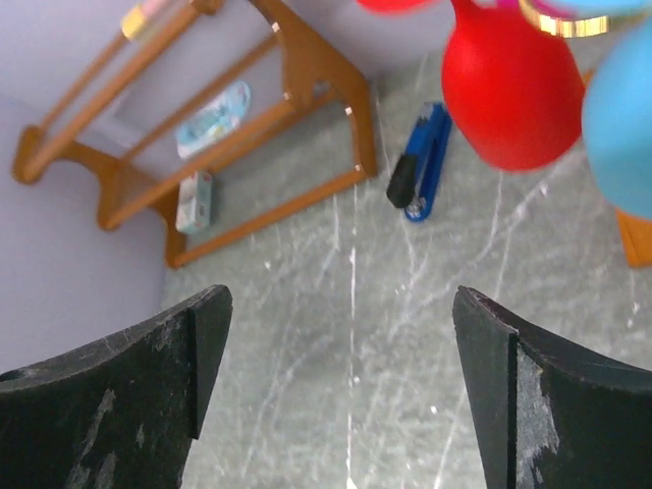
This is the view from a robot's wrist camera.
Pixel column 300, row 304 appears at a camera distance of sixty-six centimetres.
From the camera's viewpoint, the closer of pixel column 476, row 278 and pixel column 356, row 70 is pixel column 476, row 278.
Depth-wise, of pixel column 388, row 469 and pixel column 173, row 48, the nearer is pixel column 388, row 469.
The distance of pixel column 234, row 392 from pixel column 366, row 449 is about twenty-seven centimetres.
